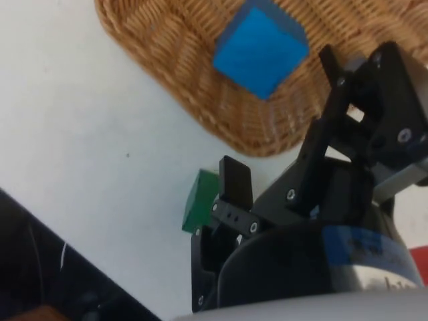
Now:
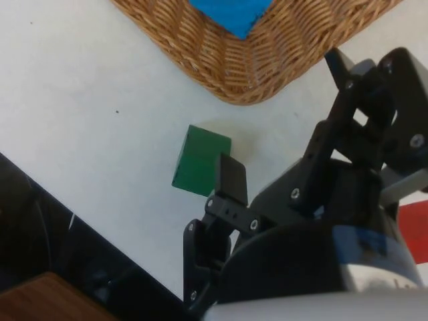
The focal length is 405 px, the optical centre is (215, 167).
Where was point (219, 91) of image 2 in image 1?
[236, 144]
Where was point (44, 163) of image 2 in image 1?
[49, 204]
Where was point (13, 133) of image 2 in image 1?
[19, 174]
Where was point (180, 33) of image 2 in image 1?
[199, 89]
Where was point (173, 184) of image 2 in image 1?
[183, 229]
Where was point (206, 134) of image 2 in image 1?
[217, 180]
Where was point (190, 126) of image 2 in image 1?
[201, 170]
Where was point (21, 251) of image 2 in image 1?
[12, 278]
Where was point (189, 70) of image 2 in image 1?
[207, 124]
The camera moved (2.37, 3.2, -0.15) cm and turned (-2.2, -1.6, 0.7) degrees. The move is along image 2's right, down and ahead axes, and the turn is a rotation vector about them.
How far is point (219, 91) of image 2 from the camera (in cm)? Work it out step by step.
Same point in image 1: (236, 144)
Lens distortion: small
With the camera's turn undone = (236, 144) rotated by (2.2, 1.6, -0.7) degrees = (247, 128)
Shift in y = 128 - 91 = 37 px
Pixels from centre = 128 - 167 = -39 px
Depth = (focal length * move down - pixels from centre * move ahead) / shift = (405 * 3.2 - (-39) * (-0.15)) / 37 = (1296 - 5.85) / 37 = 1290.15 / 37 = 34.9 cm
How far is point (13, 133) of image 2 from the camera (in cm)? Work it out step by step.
Same point in image 1: (19, 174)
Lens distortion: small
With the camera's turn undone = (19, 174) rotated by (2.2, 1.6, -0.7) degrees = (33, 161)
Shift in y = 161 - 133 = 28 px
Pixels from centre = 161 - 167 = -6 px
Depth = (focal length * move down - pixels from centre * move ahead) / shift = (405 * 3.2 - (-6) * (-0.15)) / 28 = (1296 - 0.9) / 28 = 1295.1 / 28 = 46.3 cm
